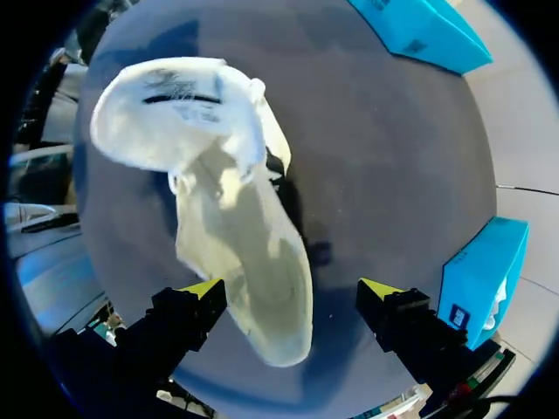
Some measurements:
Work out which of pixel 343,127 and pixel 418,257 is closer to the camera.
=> Pixel 343,127.
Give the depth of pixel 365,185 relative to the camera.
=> 8.6 inches.
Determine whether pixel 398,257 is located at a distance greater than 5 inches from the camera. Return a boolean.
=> True
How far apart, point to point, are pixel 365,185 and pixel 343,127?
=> 3.1 inches.
